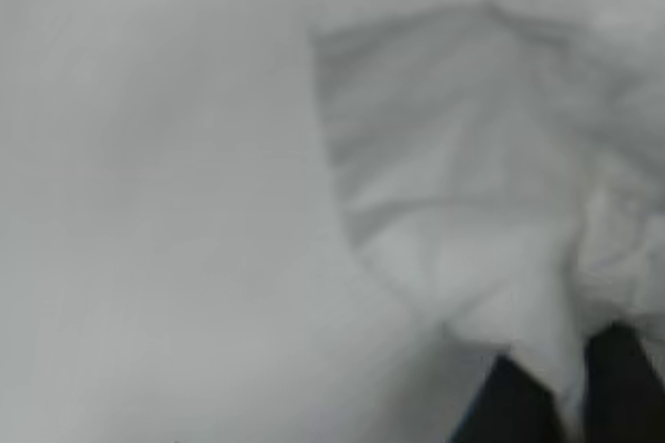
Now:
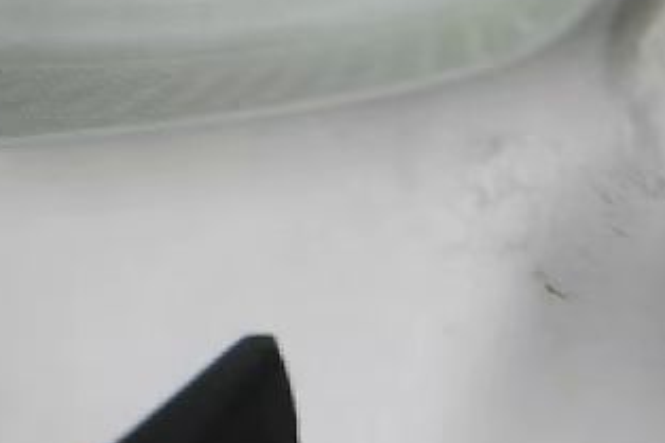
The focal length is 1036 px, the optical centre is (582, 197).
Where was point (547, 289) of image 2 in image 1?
out of view
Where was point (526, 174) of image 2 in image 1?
out of view
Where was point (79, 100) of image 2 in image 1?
out of view
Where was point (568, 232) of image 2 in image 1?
out of view
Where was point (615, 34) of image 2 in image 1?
out of view
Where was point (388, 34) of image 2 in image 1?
out of view
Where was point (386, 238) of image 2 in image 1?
out of view
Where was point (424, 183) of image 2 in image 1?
out of view
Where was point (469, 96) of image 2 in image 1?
out of view
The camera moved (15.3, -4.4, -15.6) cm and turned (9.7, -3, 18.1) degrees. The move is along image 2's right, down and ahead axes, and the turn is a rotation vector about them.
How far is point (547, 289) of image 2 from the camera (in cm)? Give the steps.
In image 1: out of view, so can't triangulate
Depth ≈ 28.8 cm
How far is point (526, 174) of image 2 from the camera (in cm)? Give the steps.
In image 1: out of view, so can't triangulate
Depth ≈ 28.2 cm
